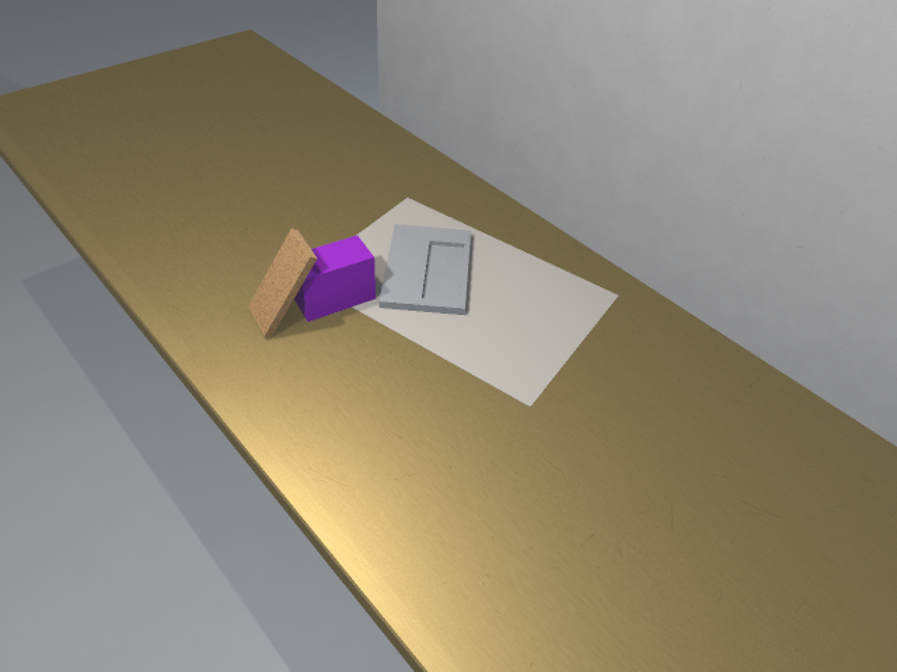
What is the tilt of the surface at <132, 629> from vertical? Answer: 90 deg
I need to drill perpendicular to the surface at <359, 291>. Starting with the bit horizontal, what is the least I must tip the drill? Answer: 0 deg
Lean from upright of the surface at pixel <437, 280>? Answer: 90 deg
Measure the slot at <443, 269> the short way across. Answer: 1.7 inches
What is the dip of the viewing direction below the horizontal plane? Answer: 46 deg
